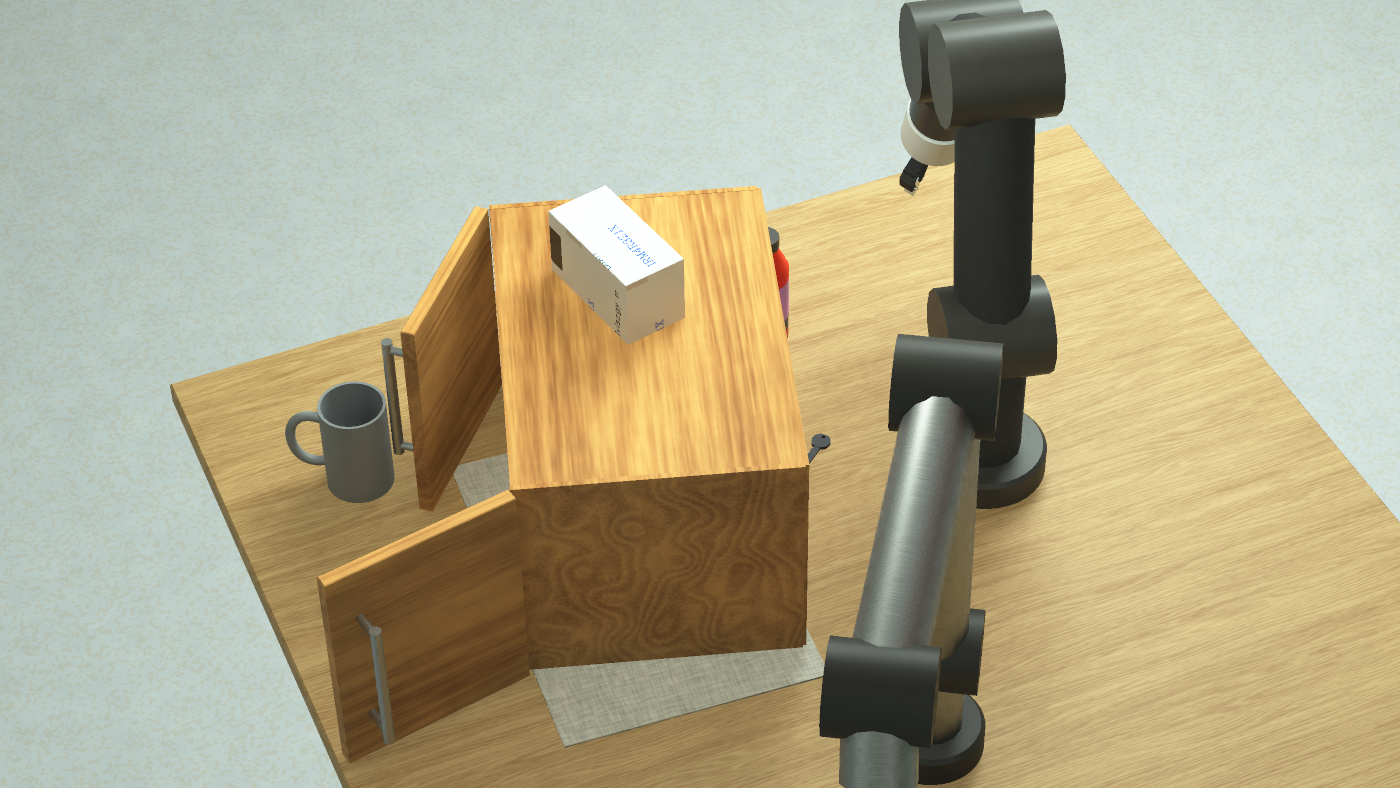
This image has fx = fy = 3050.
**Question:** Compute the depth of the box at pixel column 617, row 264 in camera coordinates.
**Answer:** 2.81m

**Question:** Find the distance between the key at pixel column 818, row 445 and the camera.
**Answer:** 3.08m

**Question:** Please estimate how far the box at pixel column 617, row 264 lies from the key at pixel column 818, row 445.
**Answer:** 0.38m

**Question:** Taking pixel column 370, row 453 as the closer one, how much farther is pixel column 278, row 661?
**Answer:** 0.98m

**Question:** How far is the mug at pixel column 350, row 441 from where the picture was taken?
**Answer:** 2.98m

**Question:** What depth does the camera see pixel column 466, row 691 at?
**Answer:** 2.82m

